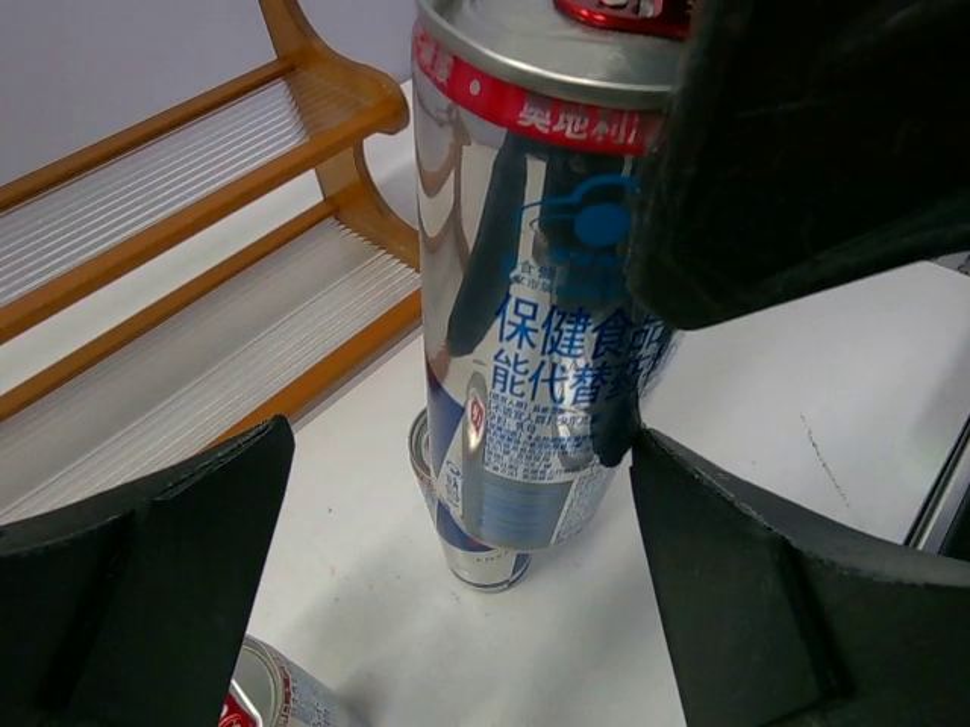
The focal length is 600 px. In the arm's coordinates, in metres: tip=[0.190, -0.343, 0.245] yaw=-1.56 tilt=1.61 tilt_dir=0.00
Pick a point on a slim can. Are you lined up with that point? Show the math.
Slim can: at (270, 692)
Going straight down, the gripper lands at: (459, 437)
Gap right in the picture: about -0.074 m
Gap up in the picture: about -0.035 m
Picture right, in the arm's axes = (cos(yaw), sin(yaw)) = (cos(-1.56), sin(-1.56)) = (0.011, -1.000)
Picture up, in the arm's axes = (-sin(yaw), cos(yaw)) = (1.000, 0.011)
Move = gap right * picture right + gap up * picture up = -0.074 * (0.011, -1.000) + (-0.035) * (1.000, 0.011) = (-0.036, 0.074) m
Goal = tip + move = (0.190, -0.343) + (-0.036, 0.074) = (0.154, -0.269) m
Length of the move = sqrt((-0.036)^2 + 0.074^2) = 0.082 m
Lined up (within 0.02 m)? 0.082 >= 0.02, so no
